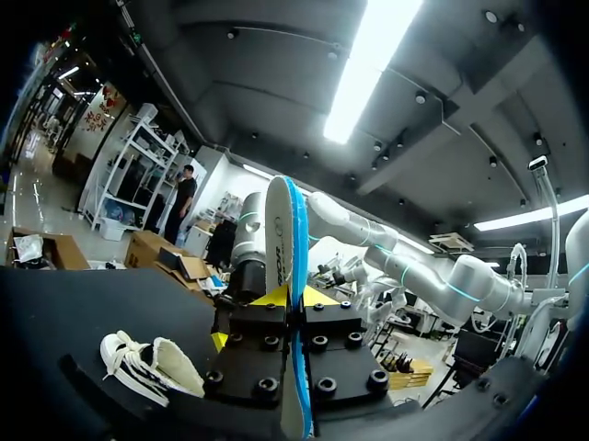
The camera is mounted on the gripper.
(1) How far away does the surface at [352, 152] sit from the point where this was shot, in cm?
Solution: The depth is 370.1 centimeters.
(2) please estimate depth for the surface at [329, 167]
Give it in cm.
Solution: Roughly 465.9 centimeters from the viewpoint.
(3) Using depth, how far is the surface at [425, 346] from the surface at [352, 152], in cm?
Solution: Roughly 481.1 centimeters in a straight line.
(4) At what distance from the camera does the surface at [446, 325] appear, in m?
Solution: It's roughly 3.967 meters from the lens.
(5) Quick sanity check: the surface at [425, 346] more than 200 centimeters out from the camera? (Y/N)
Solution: Y
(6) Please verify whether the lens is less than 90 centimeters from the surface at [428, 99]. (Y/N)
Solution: N
